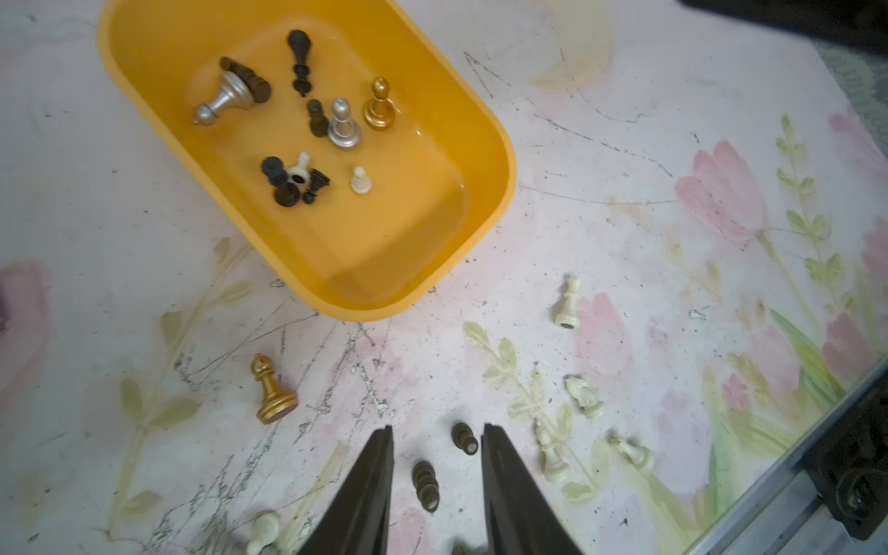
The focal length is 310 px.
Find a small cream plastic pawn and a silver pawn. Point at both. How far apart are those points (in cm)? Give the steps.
Small cream plastic pawn: pixel (565, 318), depth ≈ 24.7 cm
Silver pawn: pixel (343, 132), depth ≈ 24.1 cm
Gap across the image ≈ 22.1 cm
Depth gap = 24.7 - 24.1 = 0.6 cm
Distance = √(gap across the image² + depth gap²) = √(22.1² + 0.6²) = 22.1 cm
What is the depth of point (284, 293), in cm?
22.7
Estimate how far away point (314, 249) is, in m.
0.233
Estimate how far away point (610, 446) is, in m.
0.250
